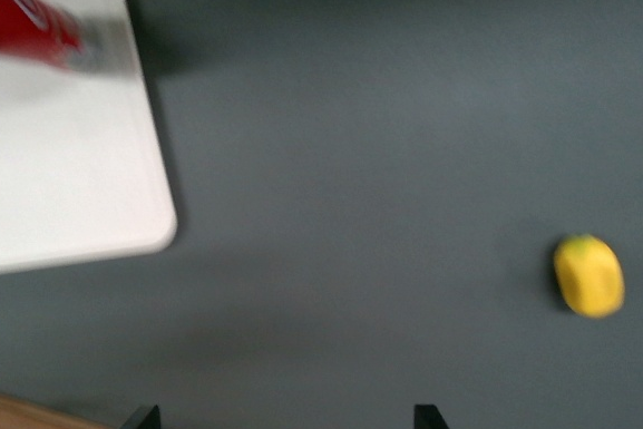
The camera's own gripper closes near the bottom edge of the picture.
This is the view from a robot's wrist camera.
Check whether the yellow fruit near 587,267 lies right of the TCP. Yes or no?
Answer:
Yes
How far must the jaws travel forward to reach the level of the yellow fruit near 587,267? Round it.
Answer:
25 cm
